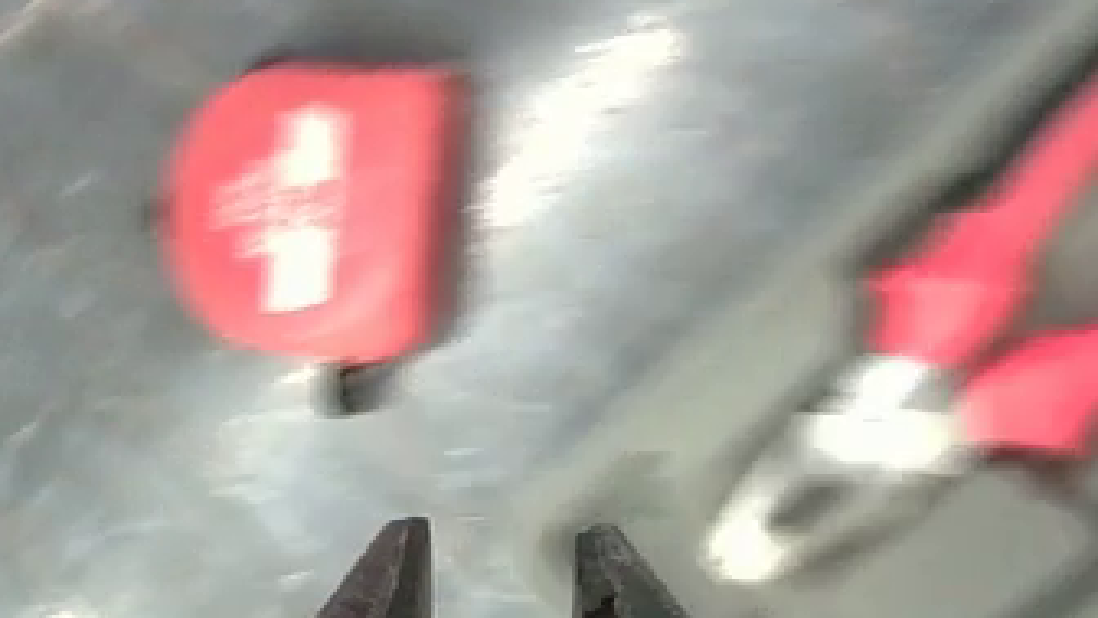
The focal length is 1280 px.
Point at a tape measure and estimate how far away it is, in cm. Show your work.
Pixel: (312, 214)
Edge pixels: (165, 195), (458, 225)
Span in pixels = sqrt((458 - 165)^2 + (225 - 195)^2) = 295 px
Actual span: about 6.1 cm
Distance from the camera = focal length * actual span / span in pixels = 1280 * 6.1 / 295 = 26.5 cm
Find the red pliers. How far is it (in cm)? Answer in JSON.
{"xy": [1060, 387], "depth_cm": 22.0}
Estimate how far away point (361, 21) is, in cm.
27.2
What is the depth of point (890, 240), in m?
0.227
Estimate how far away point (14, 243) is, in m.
0.304
